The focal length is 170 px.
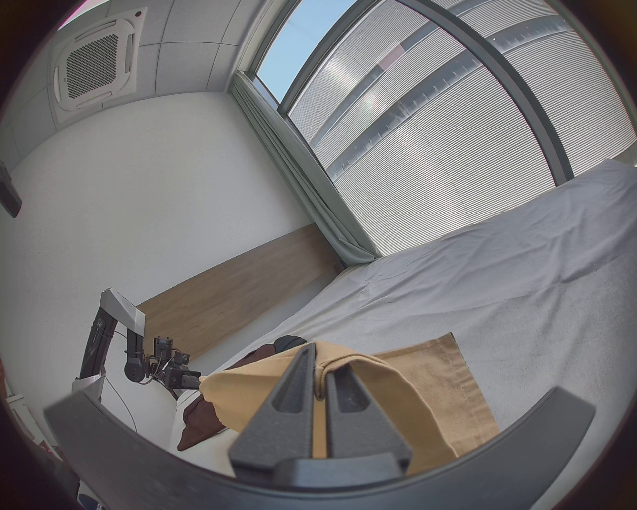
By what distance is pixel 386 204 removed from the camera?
1.098m

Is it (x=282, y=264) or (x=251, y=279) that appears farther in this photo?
(x=282, y=264)

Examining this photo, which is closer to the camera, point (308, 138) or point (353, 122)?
point (353, 122)

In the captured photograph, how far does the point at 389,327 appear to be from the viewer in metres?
0.419

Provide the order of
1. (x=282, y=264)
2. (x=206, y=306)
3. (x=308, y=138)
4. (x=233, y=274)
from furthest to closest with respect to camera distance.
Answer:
(x=308, y=138) > (x=282, y=264) > (x=233, y=274) > (x=206, y=306)

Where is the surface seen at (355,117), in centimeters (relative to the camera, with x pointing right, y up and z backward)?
(27.1, 95.9, -98.6)

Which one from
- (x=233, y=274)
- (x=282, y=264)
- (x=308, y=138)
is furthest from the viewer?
(x=308, y=138)

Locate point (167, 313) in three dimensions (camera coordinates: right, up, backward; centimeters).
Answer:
(-78.9, -30.4, -70.4)

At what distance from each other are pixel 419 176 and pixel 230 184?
129.8cm

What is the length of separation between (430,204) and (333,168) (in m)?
0.757

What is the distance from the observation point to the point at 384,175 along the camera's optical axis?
103.4cm

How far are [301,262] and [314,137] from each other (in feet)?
3.405

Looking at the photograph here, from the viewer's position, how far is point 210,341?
77.4 centimetres

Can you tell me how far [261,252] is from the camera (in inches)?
43.98

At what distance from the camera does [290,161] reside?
1.289m

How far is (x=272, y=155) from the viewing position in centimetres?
138.2

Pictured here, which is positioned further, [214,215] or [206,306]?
[214,215]

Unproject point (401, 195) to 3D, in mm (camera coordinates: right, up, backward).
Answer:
(546, 387, -1005)

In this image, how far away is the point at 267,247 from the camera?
1152 millimetres

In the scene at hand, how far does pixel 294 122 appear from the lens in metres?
1.338

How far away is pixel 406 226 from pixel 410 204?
15.1 centimetres

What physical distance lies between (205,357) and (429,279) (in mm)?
1110

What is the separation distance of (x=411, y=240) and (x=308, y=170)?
90.1 cm
